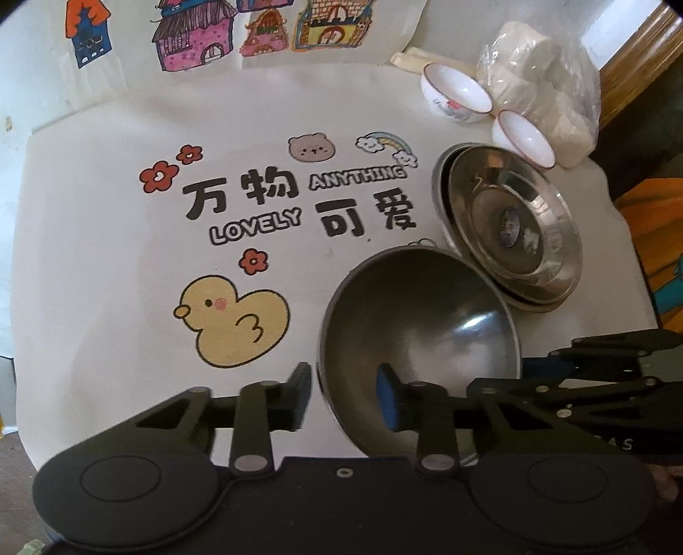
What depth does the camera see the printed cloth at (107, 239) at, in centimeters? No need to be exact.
Roughly 18 centimeters from the viewpoint.
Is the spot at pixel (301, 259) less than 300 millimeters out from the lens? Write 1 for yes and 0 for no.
1
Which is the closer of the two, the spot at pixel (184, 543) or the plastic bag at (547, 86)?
Should be the spot at pixel (184, 543).
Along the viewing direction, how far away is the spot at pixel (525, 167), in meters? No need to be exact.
It's roughly 0.27 meters from the lens.
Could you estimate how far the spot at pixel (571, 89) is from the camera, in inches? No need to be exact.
Its depth is about 10 inches.
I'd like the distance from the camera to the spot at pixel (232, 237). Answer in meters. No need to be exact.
It's about 0.21 meters away.
